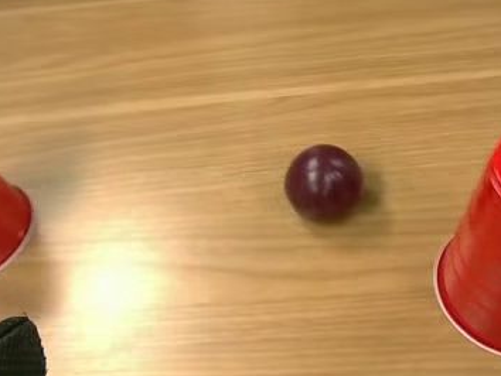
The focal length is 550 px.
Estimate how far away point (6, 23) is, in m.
0.59
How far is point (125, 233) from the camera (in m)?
0.39
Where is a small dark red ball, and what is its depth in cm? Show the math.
Pixel: (323, 180)
Opposite edges: (285, 182), (363, 182)
Apparent size = 363 - 285 = 78 px
Actual size ≈ 5.1 cm
Depth = focal length · actual size / apparent size = 550 · 5.1 / 78 = 36.0 cm
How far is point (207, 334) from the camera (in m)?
0.33
